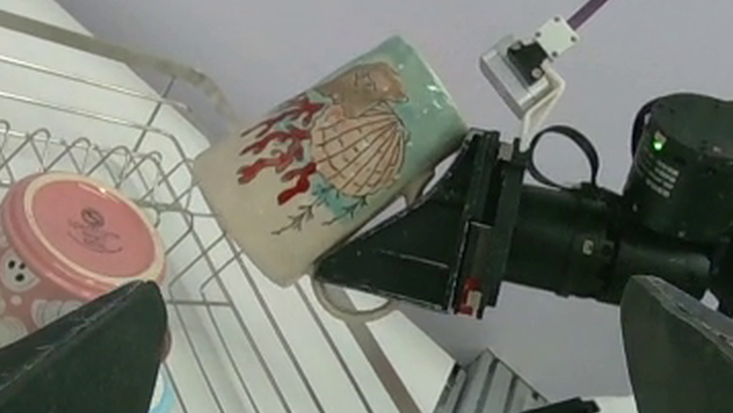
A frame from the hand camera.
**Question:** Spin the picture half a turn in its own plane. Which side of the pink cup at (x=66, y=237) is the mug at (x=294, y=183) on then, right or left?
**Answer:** Left

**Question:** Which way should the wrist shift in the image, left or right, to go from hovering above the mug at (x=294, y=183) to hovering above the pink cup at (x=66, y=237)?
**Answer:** Left

